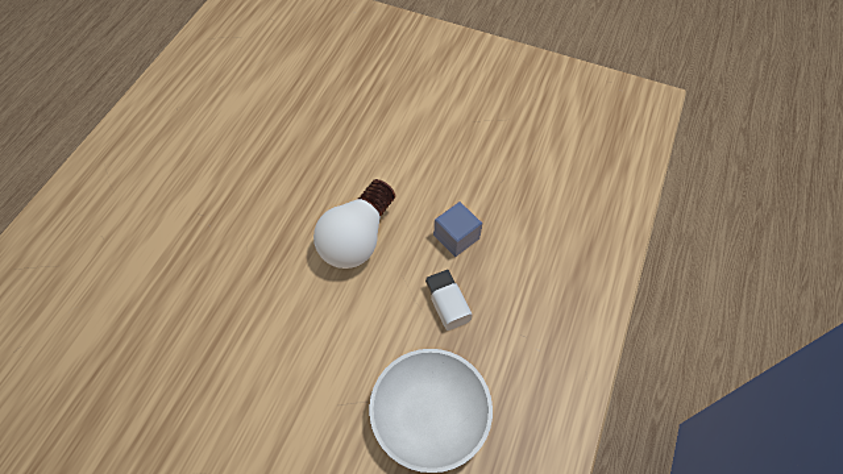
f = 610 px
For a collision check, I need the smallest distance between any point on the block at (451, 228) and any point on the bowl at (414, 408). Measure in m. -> 0.093
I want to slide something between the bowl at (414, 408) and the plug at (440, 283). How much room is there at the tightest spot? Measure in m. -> 0.025
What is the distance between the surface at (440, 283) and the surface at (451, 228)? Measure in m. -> 0.048
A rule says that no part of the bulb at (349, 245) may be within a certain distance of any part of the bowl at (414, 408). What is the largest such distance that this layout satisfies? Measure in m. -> 0.087
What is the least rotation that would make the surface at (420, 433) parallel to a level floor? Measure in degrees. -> 0
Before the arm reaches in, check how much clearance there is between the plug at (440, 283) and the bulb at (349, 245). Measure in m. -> 0.049
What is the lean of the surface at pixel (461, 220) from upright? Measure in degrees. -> 90
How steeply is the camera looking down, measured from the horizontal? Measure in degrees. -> 60
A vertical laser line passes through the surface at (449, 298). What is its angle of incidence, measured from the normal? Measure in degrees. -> 0
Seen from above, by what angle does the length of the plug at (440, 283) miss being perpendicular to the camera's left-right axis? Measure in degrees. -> 25
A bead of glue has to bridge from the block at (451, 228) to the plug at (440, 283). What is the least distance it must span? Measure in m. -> 0.021
